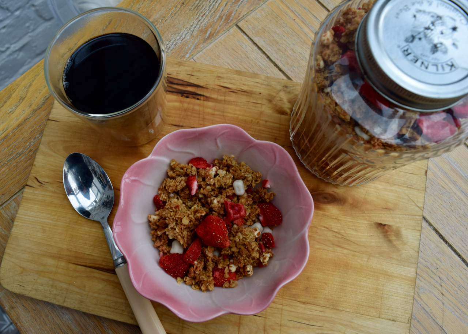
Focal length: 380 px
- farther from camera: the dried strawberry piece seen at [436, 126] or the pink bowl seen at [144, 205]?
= pink bowl
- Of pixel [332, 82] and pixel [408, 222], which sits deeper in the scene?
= pixel [408, 222]
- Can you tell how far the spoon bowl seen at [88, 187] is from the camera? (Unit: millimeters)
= 313
